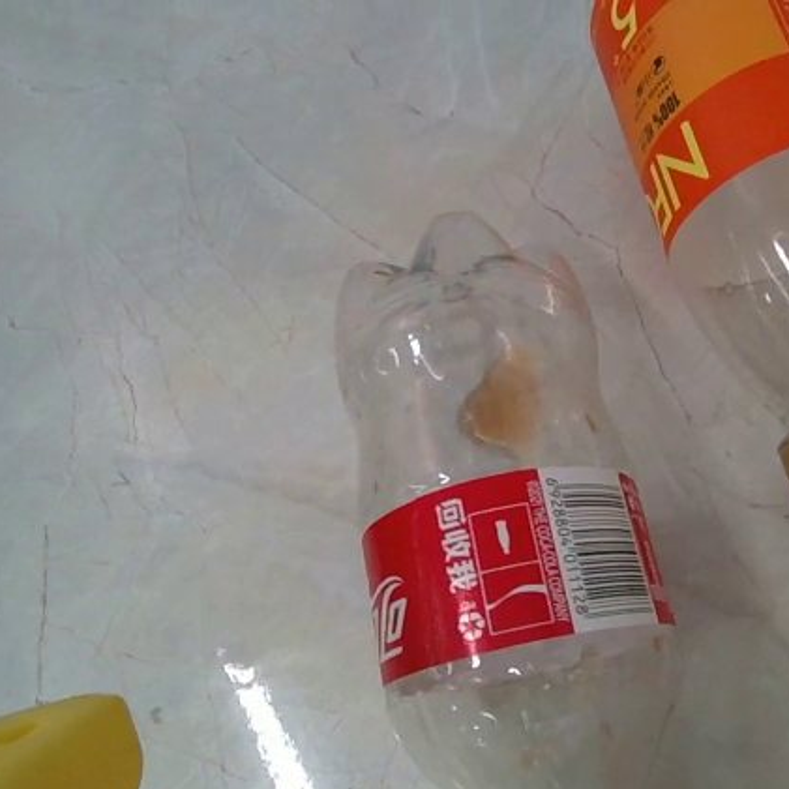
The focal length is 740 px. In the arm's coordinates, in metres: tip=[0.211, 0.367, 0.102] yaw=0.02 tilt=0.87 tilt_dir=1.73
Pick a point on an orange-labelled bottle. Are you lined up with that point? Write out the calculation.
Orange-labelled bottle: at (752, 132)
Going straight down, the gripper lands at: (536, 738)
Offset right in the picture ≈ 0.052 m
Offset up in the picture ≈ 0.121 m
Picture right, in the arm's axes = (cos(yaw), sin(yaw)) = (cos(0.02), sin(0.02)) = (1.000, 0.020)
Picture up, in the arm's axes = (-sin(yaw), cos(yaw)) = (-0.020, 1.000)
Move = offset right × picture right + offset up × picture up = 0.052 × (1.000, 0.020) + 0.121 × (-0.020, 1.000) = (0.050, 0.122) m
Target = tip + move = (0.211, 0.367) + (0.050, 0.122) = (0.261, 0.489) m
Length of the move = √(0.050² + 0.122²) = 0.132 m
Lined up (within 0.02 m)? 0.132 ≥ 0.02, so no
